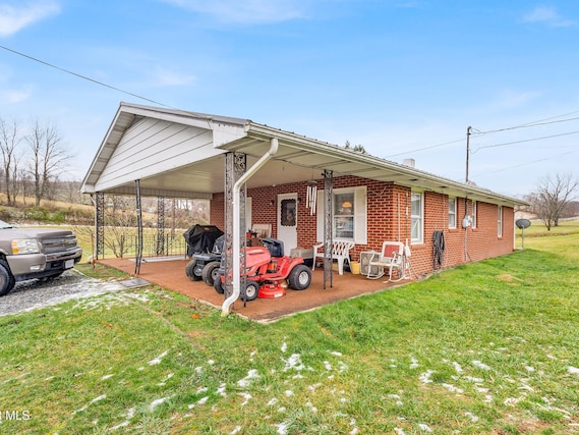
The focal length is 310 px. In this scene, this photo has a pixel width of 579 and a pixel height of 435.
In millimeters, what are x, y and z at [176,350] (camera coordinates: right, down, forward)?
(-1167, 1382, 3272)

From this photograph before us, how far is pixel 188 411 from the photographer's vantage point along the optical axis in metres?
2.33

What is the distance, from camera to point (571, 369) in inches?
112

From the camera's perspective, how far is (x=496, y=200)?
11374 millimetres

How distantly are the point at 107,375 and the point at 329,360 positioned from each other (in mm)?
2056

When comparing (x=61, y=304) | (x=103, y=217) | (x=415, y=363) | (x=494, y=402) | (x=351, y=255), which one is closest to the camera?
(x=494, y=402)

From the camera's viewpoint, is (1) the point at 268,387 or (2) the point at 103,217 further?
(2) the point at 103,217

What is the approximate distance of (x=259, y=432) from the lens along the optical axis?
207 cm

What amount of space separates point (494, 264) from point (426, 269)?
3.33 metres

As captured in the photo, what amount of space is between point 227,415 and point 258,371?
2.02 feet

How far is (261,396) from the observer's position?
2.49 meters

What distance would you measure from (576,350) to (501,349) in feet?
2.54

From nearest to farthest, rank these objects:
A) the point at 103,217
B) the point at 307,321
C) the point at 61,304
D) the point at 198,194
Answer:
the point at 307,321 < the point at 61,304 < the point at 103,217 < the point at 198,194

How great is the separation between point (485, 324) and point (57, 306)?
20.6 ft

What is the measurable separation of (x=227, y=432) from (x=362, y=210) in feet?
19.8

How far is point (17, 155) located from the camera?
28317mm

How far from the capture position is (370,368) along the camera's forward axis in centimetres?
294

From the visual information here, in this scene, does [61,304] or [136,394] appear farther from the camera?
[61,304]

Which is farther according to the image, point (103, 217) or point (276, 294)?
point (103, 217)

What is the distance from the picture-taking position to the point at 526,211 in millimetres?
40186

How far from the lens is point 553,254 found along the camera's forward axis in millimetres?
12716

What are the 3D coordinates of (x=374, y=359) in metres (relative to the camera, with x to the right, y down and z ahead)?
(0.89, 1.46, 3.16)

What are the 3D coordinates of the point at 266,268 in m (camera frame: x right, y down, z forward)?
(-0.38, 0.83, 5.11)
